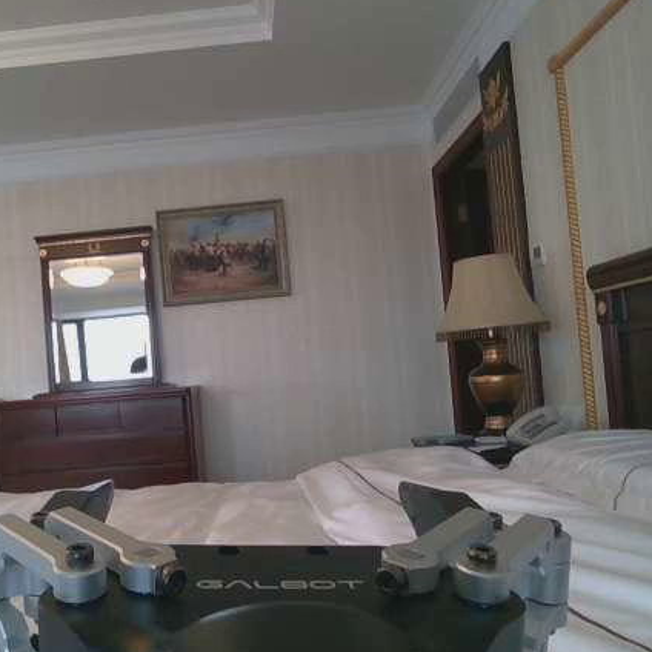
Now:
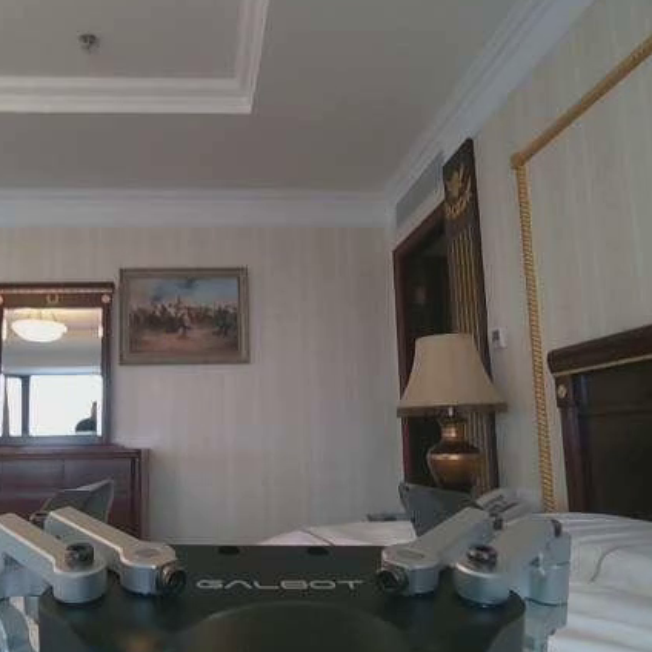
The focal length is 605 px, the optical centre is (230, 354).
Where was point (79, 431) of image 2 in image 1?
[132, 371]
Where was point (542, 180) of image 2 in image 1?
[581, 84]
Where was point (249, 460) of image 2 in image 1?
[297, 390]
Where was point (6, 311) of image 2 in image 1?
[52, 263]
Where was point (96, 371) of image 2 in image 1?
[144, 312]
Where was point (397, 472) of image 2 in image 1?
[445, 394]
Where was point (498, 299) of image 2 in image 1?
[539, 214]
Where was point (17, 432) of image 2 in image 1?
[76, 377]
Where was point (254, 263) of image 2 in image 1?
[289, 194]
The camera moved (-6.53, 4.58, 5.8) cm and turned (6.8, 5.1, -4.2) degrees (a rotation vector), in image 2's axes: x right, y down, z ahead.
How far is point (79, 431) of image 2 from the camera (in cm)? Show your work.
In image 1: (132, 371)
Lens distortion: small
Without the rotation = (132, 371) rotated by (-6.8, -5.1, 4.2) degrees = (71, 435)
Parallax in x = 71 - 79 = -8 px, too small to triangulate
Depth by eye ≈ 353.3 cm
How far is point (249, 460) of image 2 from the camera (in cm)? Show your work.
In image 1: (297, 390)
Lens distortion: small
Without the rotation = (297, 390) rotated by (-6.8, -5.1, 4.2) degrees = (238, 465)
Parallax in x = 238 - 249 = -11 px
Pixels from centre = 238 - 230 = 8 px
Depth = (focal length * move right - pixels from centre * move ahead) / parallax = (605 * (-6.53) - 8 * 5.8) / (-11) = (-3950.65 - 46.4) / (-11) = -3997.05 / (-11) = 363.4 cm
